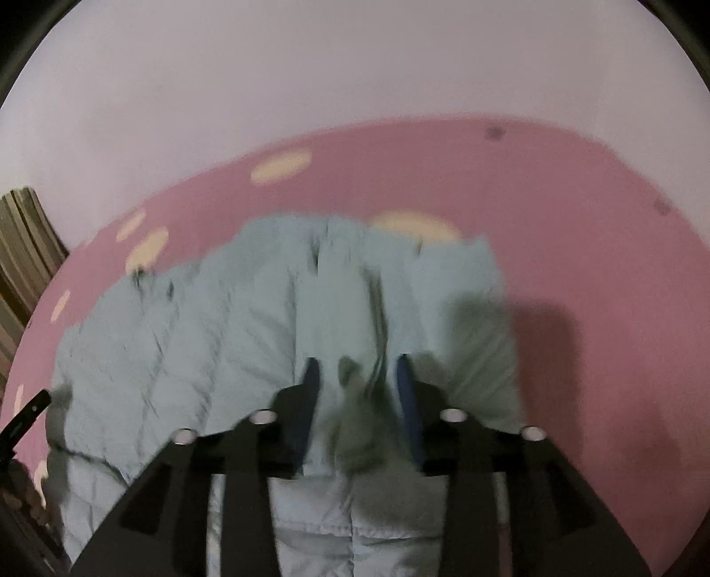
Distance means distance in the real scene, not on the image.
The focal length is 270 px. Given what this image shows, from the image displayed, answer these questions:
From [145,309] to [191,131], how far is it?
46.9cm

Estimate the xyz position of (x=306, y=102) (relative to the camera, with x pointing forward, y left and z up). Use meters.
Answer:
(0.450, 0.103, 0.400)

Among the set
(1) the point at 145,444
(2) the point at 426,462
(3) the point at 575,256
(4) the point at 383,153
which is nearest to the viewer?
(2) the point at 426,462

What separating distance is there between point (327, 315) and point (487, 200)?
0.725ft

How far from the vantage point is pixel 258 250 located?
24.9 centimetres

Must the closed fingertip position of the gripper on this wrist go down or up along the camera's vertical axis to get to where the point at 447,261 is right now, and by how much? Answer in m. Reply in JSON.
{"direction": "up", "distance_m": 0.061}

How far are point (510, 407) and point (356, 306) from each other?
4.59 inches

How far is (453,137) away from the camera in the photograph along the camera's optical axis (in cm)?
39.4

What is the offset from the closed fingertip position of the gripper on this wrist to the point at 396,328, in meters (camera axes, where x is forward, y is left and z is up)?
(0.040, -0.024, 0.018)

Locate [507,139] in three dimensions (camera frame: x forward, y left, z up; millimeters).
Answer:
(378, -271, 285)

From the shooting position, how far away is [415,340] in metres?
0.160

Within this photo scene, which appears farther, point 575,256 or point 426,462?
point 575,256

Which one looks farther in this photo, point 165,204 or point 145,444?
point 165,204

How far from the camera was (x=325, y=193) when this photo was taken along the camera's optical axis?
33.1 centimetres

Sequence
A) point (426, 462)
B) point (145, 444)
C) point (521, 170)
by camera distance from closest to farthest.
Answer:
point (426, 462), point (145, 444), point (521, 170)

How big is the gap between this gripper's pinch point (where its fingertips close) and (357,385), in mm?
25

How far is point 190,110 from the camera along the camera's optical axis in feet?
1.371

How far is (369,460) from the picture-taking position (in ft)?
0.404

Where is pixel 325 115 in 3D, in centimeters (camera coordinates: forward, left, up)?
(47.4, 6.7, 37.9)

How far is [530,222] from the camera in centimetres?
23.7

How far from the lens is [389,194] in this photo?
30.2 cm

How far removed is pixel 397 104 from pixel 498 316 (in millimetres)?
520

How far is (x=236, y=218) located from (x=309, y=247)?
6.77 inches

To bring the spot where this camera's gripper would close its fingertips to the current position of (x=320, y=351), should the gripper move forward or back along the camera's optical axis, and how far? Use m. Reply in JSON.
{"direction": "forward", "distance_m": 0.046}

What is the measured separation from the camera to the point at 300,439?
78 millimetres

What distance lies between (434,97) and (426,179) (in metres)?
0.323
